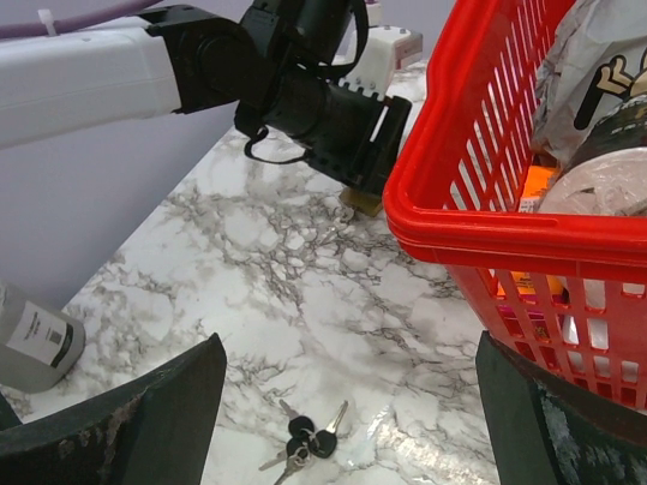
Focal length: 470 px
<question>Give the straight-line distance between the key at (323, 443) and the tool tip.</question>
<answer>28.7 cm</answer>
